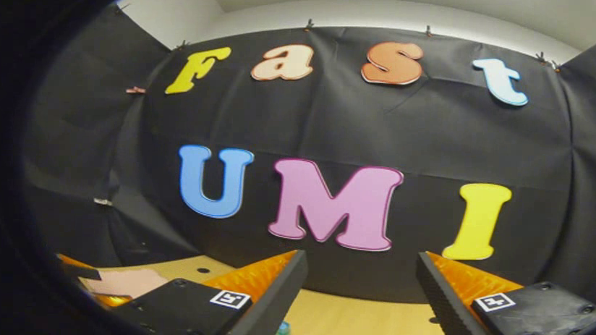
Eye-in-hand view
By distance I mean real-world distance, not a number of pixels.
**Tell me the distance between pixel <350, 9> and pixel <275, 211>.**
128.8 cm.

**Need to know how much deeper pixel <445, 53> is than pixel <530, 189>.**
13.0 cm.

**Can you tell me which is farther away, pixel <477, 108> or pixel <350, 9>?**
Pixel <350, 9>.

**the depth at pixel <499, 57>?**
47.6 cm.

